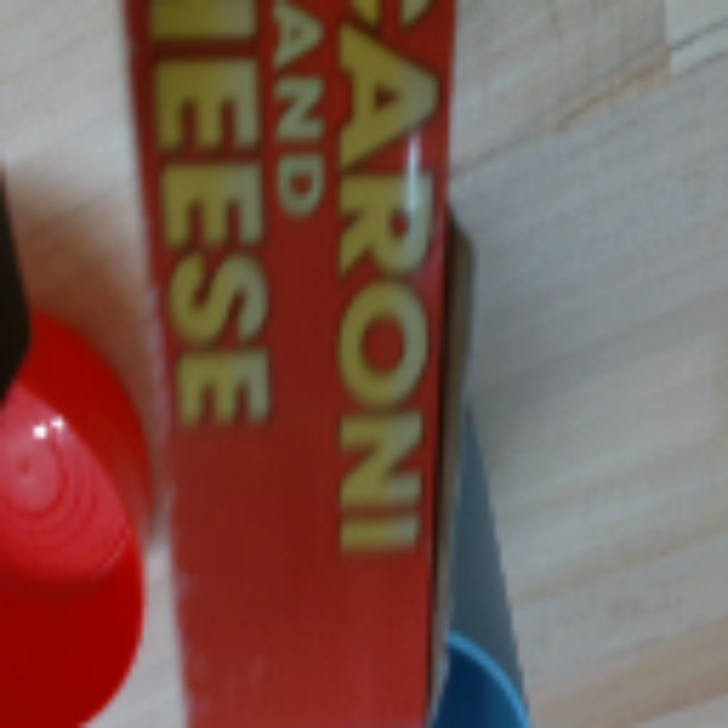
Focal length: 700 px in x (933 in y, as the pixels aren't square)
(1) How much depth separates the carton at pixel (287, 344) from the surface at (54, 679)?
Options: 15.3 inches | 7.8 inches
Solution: 7.8 inches
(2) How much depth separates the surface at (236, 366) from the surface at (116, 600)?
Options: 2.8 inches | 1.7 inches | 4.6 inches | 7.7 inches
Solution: 7.7 inches
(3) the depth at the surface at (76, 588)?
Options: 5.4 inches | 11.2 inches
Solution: 11.2 inches
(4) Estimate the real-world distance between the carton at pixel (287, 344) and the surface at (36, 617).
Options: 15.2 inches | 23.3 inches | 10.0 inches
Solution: 10.0 inches
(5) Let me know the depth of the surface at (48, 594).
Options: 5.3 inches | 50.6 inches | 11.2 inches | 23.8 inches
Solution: 11.2 inches
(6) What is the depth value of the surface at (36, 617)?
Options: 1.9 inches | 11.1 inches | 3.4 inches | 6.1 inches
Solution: 11.1 inches
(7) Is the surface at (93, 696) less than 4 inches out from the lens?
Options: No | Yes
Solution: No
